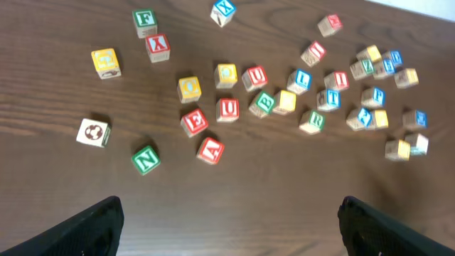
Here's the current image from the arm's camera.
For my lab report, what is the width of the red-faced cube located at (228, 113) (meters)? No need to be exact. Something like 0.04 meters.
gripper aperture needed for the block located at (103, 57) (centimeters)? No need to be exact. roughly 3 centimeters
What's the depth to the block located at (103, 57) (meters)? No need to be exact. It's about 0.33 meters away.
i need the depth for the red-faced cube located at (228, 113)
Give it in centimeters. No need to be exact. I'd estimate 36 centimeters.
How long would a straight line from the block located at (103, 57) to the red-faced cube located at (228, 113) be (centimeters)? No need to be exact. About 20 centimeters apart.
